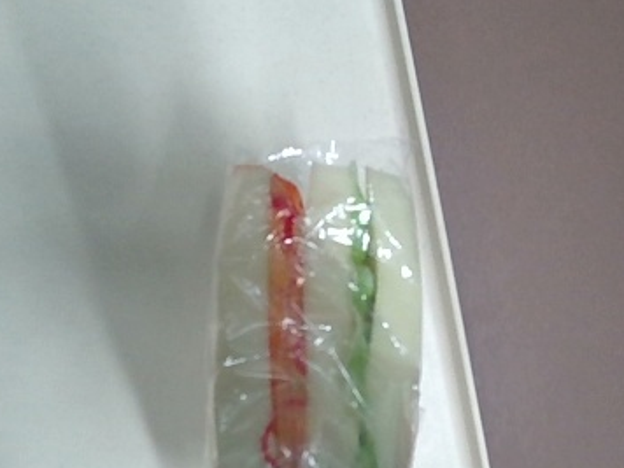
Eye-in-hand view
[request] From where this photo was taken, how far away is the sandwich located at (319,365)? Roughly is fine. Answer in a sentence.
[reply] In this image, the depth of the sandwich located at (319,365) is roughly 6 inches.
[request] The spot at pixel (291,14): less than 8.4 inches from camera? Answer yes or no.
[reply] No.
[request] the depth at the tray located at (55,209)? Roughly is fine. Answer in a sentence.
[reply] The tray located at (55,209) lies at roughly 11 inches from the camera.
[request] Please tell me the depth of the spot at pixel (507,198) as seen from the camera. Roughly is fine. Answer in a sentence.
[reply] The z-distance from the camera to the spot at pixel (507,198) is 11 inches.
[request] i need the depth for the spot at pixel (270,85)
Roughly is fine. Answer in a sentence.
[reply] The distance between the lens and the spot at pixel (270,85) is 11 inches.
[request] How far does the camera sit from the spot at pixel (596,181)? Roughly is fine. Answer in a sentence.
[reply] The camera is separated from the spot at pixel (596,181) by 11 inches.
[request] Distance of the spot at pixel (197,232) from the lens? Roughly is fine. Answer in a sentence.
[reply] Along the camera's viewing axis, the spot at pixel (197,232) is 11 inches out.
